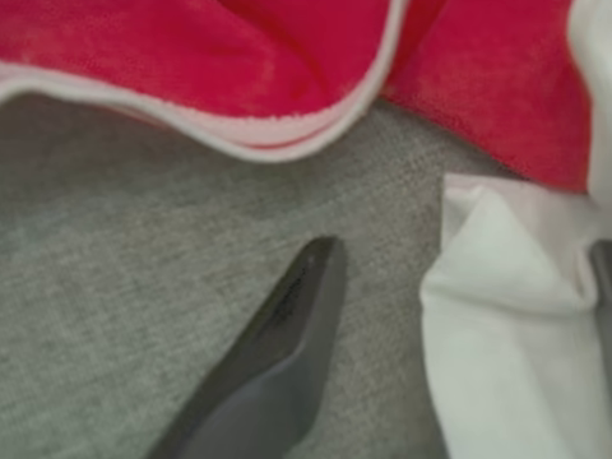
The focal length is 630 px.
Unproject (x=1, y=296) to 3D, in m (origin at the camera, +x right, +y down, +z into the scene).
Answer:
(-0.041, 0.009, 0.097)

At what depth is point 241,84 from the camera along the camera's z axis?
0.103m

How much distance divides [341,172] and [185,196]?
0.079 ft

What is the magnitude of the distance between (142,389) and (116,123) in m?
0.042

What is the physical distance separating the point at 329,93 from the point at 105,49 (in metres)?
0.034

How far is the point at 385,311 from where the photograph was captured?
9.4 cm

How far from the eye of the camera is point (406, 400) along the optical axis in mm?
90

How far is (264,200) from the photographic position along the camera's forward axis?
10.2 centimetres

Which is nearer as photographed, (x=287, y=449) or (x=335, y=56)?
(x=287, y=449)

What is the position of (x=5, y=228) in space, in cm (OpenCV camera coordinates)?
(-4.3, 0.0, 10.1)

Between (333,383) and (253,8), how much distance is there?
2.36 inches

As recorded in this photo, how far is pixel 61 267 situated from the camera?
0.098 metres

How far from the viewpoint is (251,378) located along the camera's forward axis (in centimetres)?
7.8

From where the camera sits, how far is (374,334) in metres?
0.093

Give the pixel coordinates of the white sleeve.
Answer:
(513,296)

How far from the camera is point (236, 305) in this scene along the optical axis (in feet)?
0.314

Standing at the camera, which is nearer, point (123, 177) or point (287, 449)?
point (287, 449)
